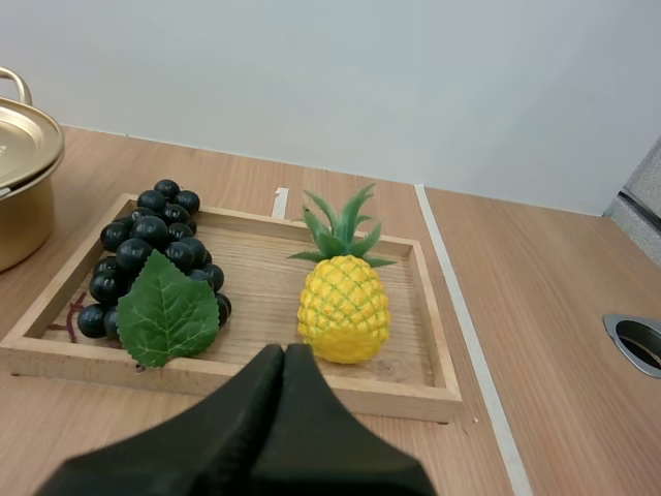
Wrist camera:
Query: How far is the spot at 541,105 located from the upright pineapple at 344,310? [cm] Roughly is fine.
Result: 36 centimeters
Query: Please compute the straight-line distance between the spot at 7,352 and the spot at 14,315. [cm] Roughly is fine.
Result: 5 centimeters
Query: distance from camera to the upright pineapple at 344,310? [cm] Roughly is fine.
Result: 23 centimeters
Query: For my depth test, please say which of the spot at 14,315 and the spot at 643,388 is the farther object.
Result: the spot at 643,388
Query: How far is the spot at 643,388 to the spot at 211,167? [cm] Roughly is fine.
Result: 45 centimeters
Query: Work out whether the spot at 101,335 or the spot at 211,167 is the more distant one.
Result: the spot at 211,167
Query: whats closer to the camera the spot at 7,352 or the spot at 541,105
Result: the spot at 7,352
